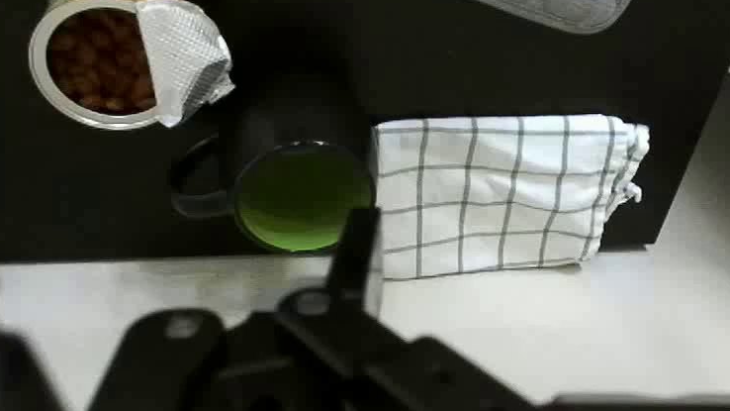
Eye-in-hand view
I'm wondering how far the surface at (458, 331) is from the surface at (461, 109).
Approximately 0.182 metres.
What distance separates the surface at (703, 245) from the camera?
Its depth is about 0.710 metres.
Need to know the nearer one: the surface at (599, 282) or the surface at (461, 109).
Going with the surface at (461, 109).
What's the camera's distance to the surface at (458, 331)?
It's 0.598 metres away.
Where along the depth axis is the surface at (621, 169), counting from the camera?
0.591 metres or so.
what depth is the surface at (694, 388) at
The depth is 0.579 metres.
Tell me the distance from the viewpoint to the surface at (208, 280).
It's roughly 0.599 metres from the lens.
